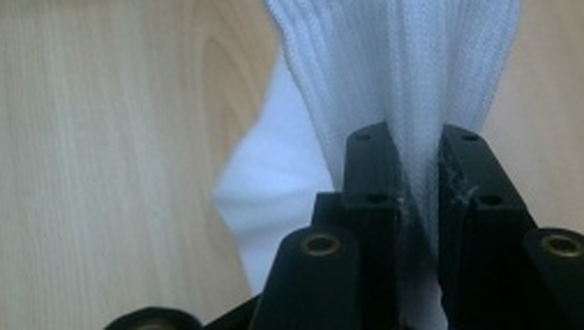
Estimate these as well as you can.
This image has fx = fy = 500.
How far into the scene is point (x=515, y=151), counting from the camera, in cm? 24.7 centimetres
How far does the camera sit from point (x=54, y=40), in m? 0.264 metres
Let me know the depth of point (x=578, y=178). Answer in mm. 243 millimetres
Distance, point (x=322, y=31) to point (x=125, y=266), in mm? 161 millimetres
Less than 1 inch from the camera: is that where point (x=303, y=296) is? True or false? false
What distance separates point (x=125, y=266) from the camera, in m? 0.235 metres
